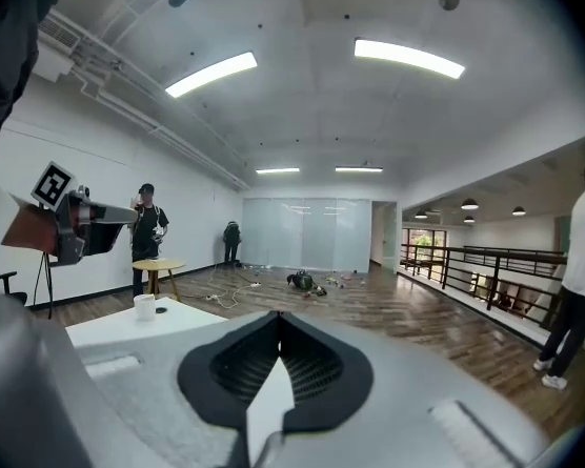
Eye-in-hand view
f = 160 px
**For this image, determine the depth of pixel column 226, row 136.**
The depth is 3.51 m.

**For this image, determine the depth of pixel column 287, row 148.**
The depth is 4.05 m.

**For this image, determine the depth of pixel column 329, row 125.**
The depth is 3.25 m.

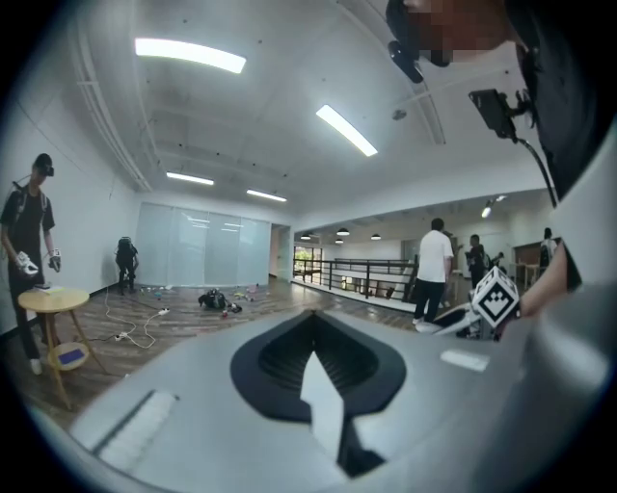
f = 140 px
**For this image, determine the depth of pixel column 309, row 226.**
The depth is 5.07 m.

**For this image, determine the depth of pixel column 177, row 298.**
The depth is 2.43 m.

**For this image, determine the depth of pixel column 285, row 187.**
The depth is 4.80 m.

